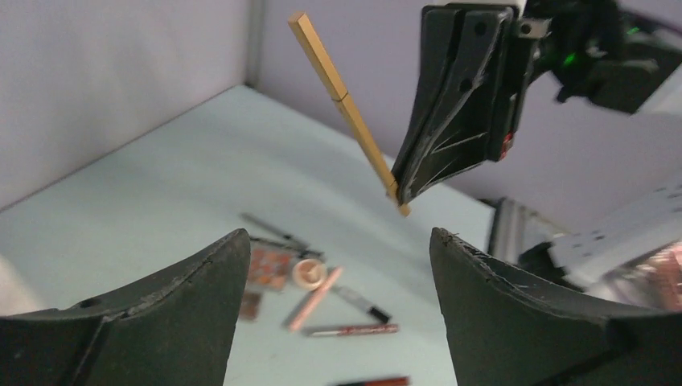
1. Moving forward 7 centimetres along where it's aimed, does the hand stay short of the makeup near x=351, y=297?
Yes
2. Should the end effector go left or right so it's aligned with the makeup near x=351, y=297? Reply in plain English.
The side of the gripper that the makeup near x=351, y=297 is on is the right.
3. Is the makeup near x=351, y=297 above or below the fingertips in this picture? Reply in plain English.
The makeup near x=351, y=297 appears below the fingertips in the picture.
